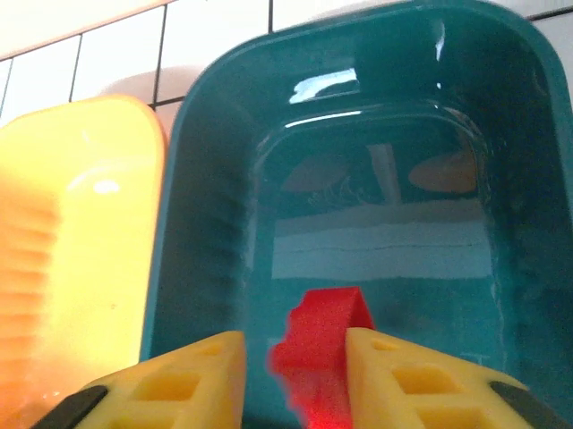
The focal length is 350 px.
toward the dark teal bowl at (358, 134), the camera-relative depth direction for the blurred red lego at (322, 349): farther
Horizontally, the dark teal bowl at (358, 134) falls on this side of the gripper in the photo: right
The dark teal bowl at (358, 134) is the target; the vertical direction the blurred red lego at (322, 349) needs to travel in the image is up.
